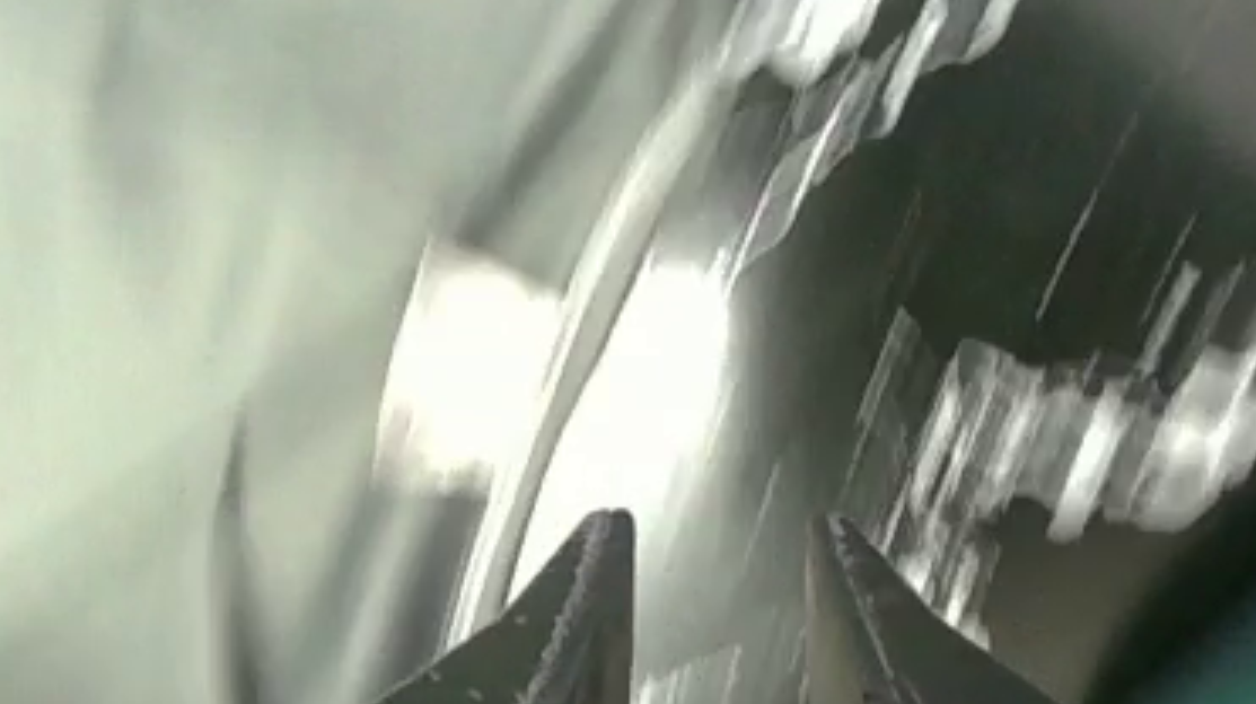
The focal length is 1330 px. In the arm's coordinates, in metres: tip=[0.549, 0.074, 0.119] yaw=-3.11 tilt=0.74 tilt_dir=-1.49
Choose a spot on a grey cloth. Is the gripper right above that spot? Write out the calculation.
Grey cloth: pixel (89, 42)
Spot straight below the gripper: (751, 397)
Error right in the picture: about -0.127 m
Error up in the picture: about 0.069 m
Picture right, in the arm's axes = (cos(yaw), sin(yaw)) = (cos(-3.11), sin(-3.11)) = (-1.000, -0.032)
Picture up, in the arm's axes = (-sin(yaw), cos(yaw)) = (0.032, -1.000)
Move = error right * picture right + error up * picture up = -0.127 * (-1.000, -0.032) + 0.069 * (0.032, -1.000) = (0.129, -0.065) m
Goal = tip + move = (0.549, 0.074) + (0.129, -0.065) = (0.678, 0.009) m
Length of the move = sqrt(0.129^2 + (-0.065)^2) = 0.144 m
Lined up (within 0.02 m)? 0.144 >= 0.02, so no
